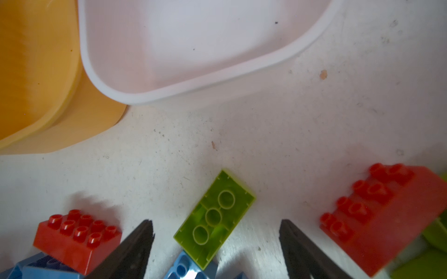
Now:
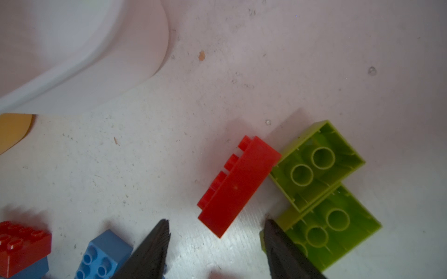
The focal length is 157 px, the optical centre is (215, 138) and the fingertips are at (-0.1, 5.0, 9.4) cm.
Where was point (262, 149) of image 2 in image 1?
[432, 183]
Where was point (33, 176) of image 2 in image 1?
[113, 167]
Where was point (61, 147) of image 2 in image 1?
[149, 143]
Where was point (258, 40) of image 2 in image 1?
[391, 67]
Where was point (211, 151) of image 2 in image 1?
[326, 173]
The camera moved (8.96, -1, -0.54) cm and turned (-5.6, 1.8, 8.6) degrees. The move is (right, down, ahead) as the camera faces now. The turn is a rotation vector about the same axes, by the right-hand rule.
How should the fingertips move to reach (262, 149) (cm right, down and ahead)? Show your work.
Same point in image 1: (432, 183)
Lens distortion: small
With the camera's turn undone = (432, 183) rotated by (5.6, -1.8, -8.6) degrees = (419, 135)
Shift in x = 419 - 262 = 157 px
Pixels from centre = 419 - 215 = 204 px
Depth = (focal length * move right - pixels from centre * move ahead) / shift = (157 * 8.96 - 204 * (-0.54)) / 157 = (1406.72 - (-110.16)) / 157 = 1516.88 / 157 = 9.7 cm
Right of the camera = (x - centre x) * depth / focal length = (262 - 215) * 9.7 / 157 = 2.9 cm
Down from the camera = (y - centre y) * depth / focal length = (149 - 138) * 9.7 / 157 = 0.7 cm
Offset = (right, down, depth) - fingertips = (2.9, 0.7, 9.7) - (-0.1, 5.0, 9.4) = (3.0, -4.3, 0.3) cm
Between the fingers? no
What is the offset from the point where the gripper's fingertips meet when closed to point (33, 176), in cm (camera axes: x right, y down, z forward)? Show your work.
Same point in image 1: (113, 167)
Lens distortion: small
With the camera's turn undone = (113, 167) rotated by (5.6, -1.8, -8.6) degrees = (112, 167)
Shift in x = 112 - 33 = 79 px
Pixels from centre = 112 - 215 = -103 px
Depth = (focal length * move right - pixels from centre * move ahead) / shift = (157 * 8.96 - (-103) * (-0.54)) / 79 = (1406.72 - 55.62) / 79 = 1351.1 / 79 = 17.1 cm
Right of the camera: about -19.8 cm
Down from the camera: about 3.8 cm
Offset = (right, down, depth) - fingertips = (-19.8, 3.8, 17.1) - (-0.1, 5.0, 9.4) = (-19.7, -1.2, 7.7) cm
Between the fingers? no
